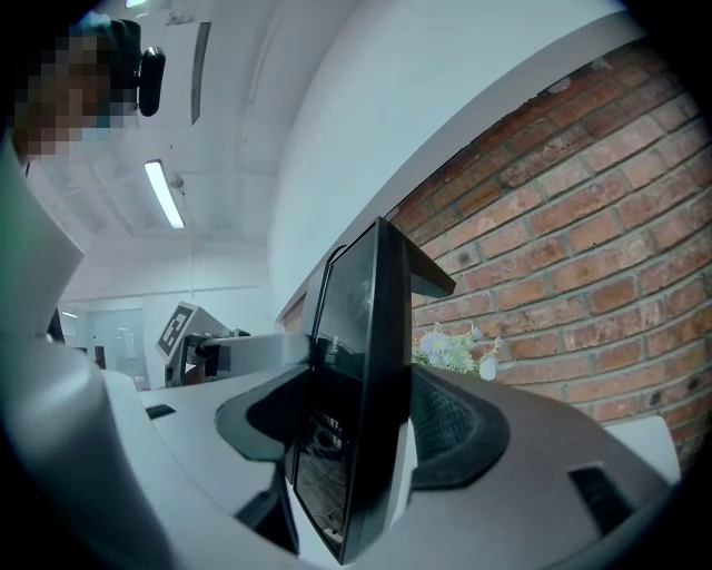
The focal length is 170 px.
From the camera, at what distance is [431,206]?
0.432 meters

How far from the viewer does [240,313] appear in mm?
2596

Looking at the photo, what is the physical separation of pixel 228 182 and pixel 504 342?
2941 millimetres

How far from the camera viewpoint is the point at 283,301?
5.708 ft

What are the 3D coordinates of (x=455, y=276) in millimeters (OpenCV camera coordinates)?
(251, -17, 395)

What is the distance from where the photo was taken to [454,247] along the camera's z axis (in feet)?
1.282

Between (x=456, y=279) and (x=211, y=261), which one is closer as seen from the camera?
(x=456, y=279)

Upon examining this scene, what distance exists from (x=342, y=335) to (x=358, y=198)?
47.9cm

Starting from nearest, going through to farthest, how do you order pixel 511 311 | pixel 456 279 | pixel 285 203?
pixel 511 311, pixel 456 279, pixel 285 203

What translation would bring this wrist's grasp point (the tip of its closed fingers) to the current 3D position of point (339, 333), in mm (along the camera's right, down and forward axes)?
(-5, -20, 2)

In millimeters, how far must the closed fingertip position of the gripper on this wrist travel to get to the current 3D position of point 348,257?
75

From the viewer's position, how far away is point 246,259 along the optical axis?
2918mm

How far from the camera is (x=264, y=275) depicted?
299.2 cm

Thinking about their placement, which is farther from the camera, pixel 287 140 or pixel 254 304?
pixel 254 304

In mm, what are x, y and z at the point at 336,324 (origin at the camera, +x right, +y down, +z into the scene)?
(-14, 28, 113)

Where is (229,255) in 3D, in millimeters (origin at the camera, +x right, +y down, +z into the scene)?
(-2481, -541, 2780)

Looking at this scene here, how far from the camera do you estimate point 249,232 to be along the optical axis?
287.3cm

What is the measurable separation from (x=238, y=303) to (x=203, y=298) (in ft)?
2.202

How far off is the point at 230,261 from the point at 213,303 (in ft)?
2.839

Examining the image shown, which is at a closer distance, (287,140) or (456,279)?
(456,279)

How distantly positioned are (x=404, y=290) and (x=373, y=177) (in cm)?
43.3

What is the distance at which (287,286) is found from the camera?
1465mm

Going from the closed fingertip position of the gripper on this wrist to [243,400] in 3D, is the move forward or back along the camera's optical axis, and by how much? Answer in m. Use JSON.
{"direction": "back", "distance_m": 0.051}

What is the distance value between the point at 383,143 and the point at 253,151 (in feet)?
6.764

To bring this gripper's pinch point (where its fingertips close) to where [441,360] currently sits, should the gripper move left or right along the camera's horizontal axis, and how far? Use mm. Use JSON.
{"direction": "right", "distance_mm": 165}

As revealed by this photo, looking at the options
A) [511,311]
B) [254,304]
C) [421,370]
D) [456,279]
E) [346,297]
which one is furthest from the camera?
[254,304]

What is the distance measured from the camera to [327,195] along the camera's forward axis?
663 mm
